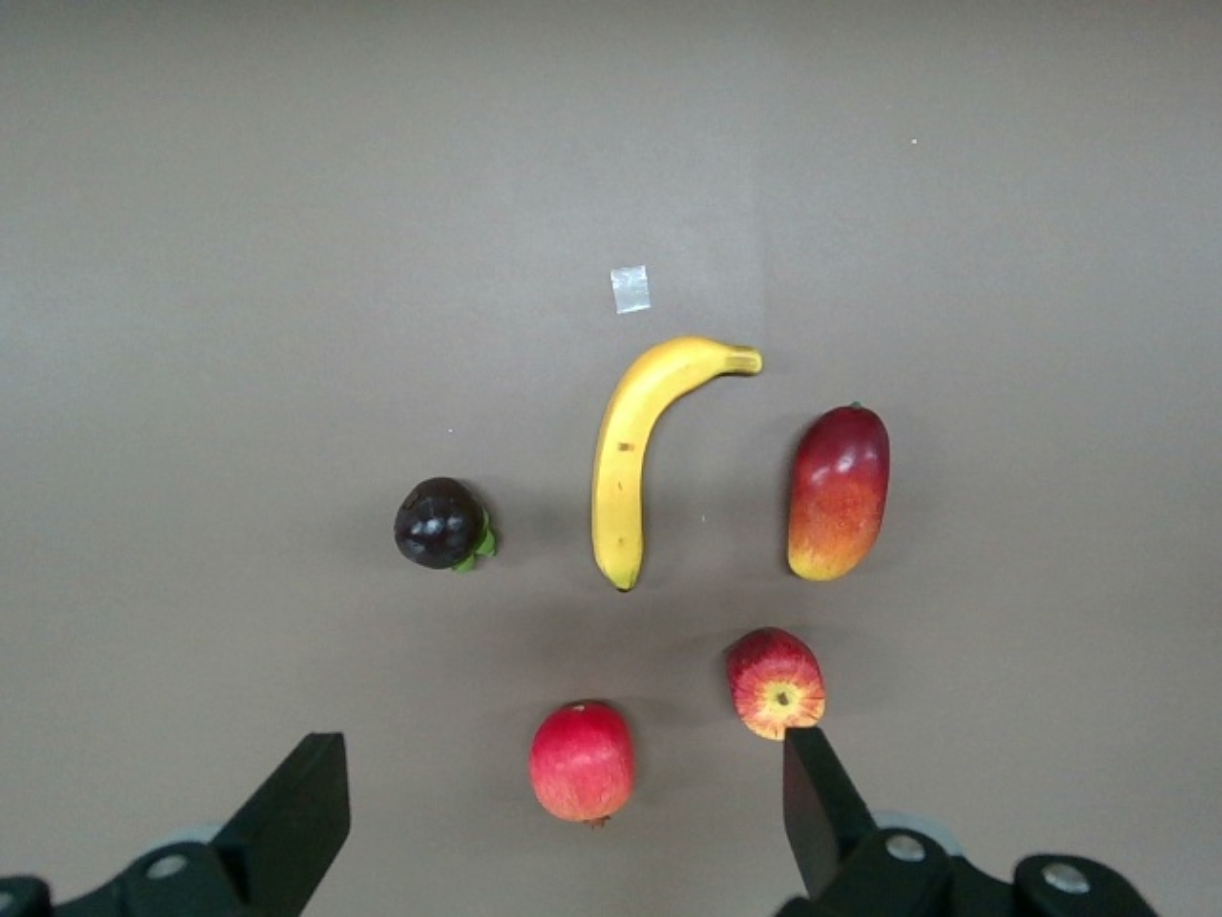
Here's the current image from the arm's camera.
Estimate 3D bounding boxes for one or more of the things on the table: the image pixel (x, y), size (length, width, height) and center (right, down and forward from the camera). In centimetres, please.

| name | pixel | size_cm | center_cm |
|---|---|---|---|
| yellow banana | [671, 369] | [18.3, 7.5, 3.8] | [2.6, -0.9, 51.3] |
| red apple | [581, 767] | [7.1, 6.9, 6.9] | [-1.9, 21.0, 53.1] |

